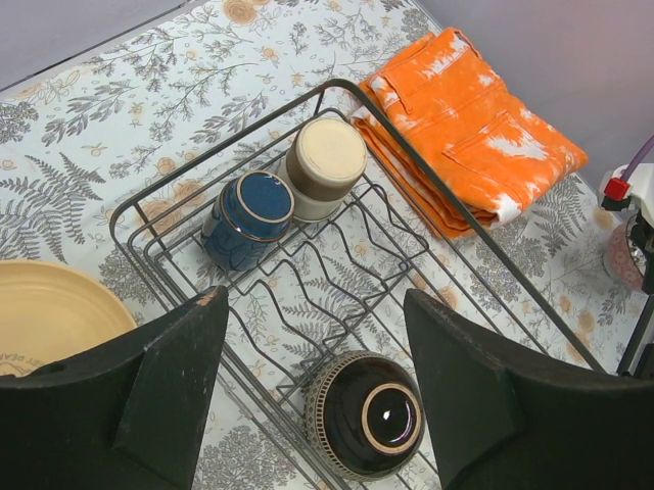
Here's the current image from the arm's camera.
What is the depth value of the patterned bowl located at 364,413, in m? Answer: Roughly 0.313 m
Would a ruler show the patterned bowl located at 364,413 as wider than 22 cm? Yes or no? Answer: No
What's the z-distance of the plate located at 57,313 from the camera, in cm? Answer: Roughly 33.4 cm
